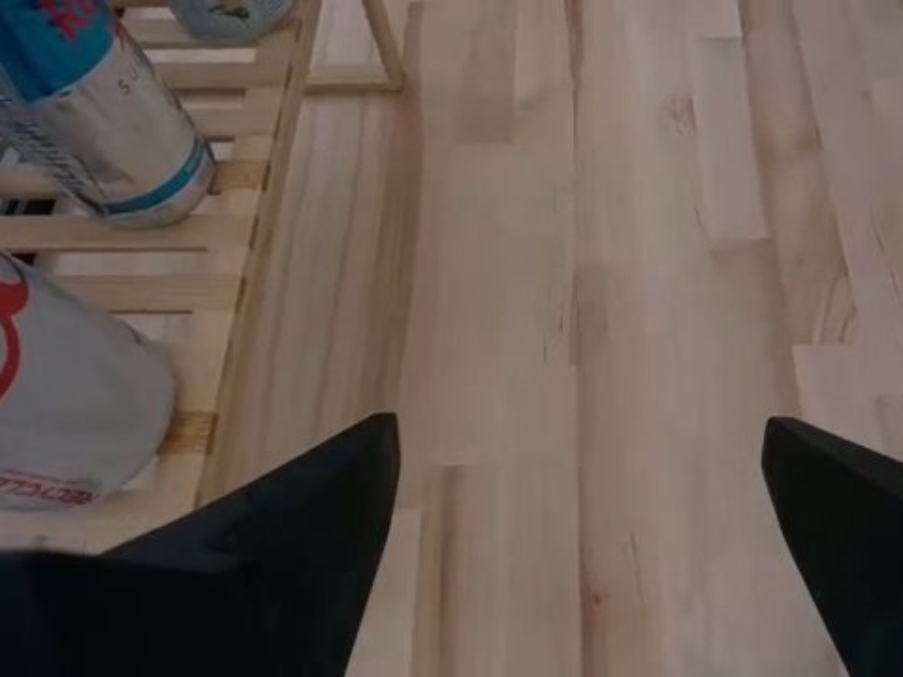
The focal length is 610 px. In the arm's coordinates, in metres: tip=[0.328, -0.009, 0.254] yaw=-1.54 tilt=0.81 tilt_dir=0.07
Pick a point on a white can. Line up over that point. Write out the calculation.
White can: at (55, 384)
Spot straight below the gripper: (579, 584)
Offset right in the image ≈ -0.135 m
Offset up in the image ≈ 0.027 m
Image right, in the arm's axes = (cos(yaw), sin(yaw)) = (cos(-1.54), sin(-1.54)) = (0.031, -1.000)
Image up, in the arm's axes = (-sin(yaw), cos(yaw)) = (1.000, 0.031)
Move = offset right * image right + offset up * image up = -0.135 * (0.031, -1.000) + 0.027 * (1.000, 0.031) = (0.023, 0.136) m
Target = tip + move = (0.328, -0.009) + (0.023, 0.136) = (0.351, 0.127) m
Length of the move = sqrt(0.023^2 + 0.136^2) = 0.138 m
Already lined up (within 0.02 m)? 0.138 >= 0.02, so no
